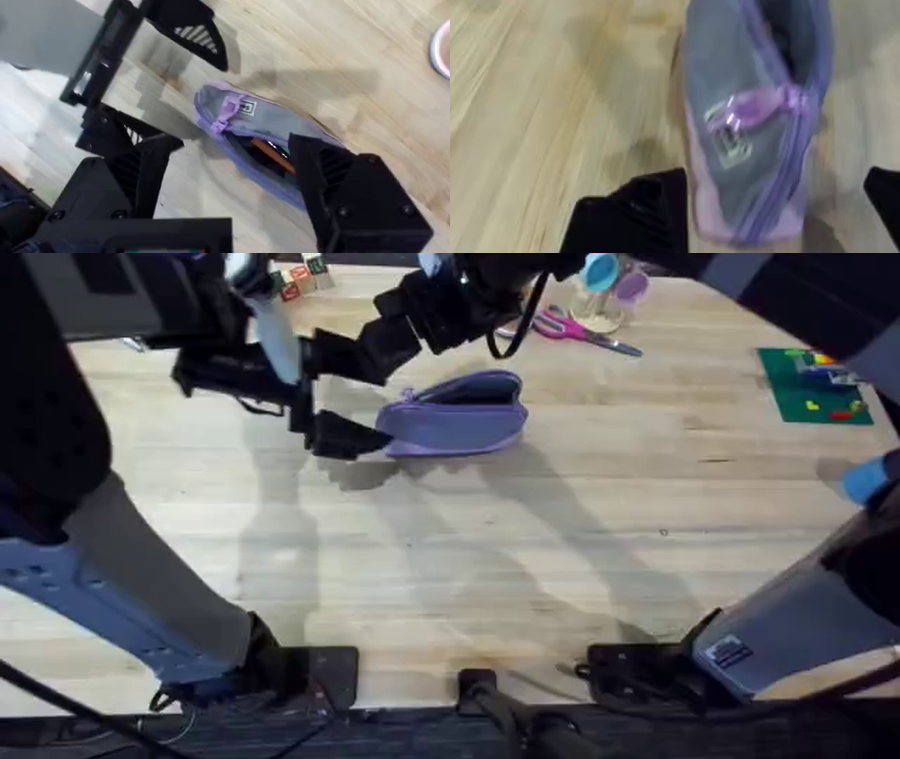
> How far is the bag at pixel <754, 104> from me, looking through this camera? I need it in mm. A rough figure will do. Return JSON.
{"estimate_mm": 218}
> distance camera the spot at pixel <544, 192>
I need it in mm. A rough figure will do. Return JSON.
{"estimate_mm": 265}
> I need to know which of the spot at pixel <802, 117> and the spot at pixel <522, 2> is farther from the camera. Return JSON.
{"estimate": "spot at pixel <522, 2>"}
> Looking from the camera, how much further away is the spot at pixel <556, 39> than the spot at pixel <529, 146>? I need it in mm. A rough figure will do. Return JSON.
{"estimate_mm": 54}
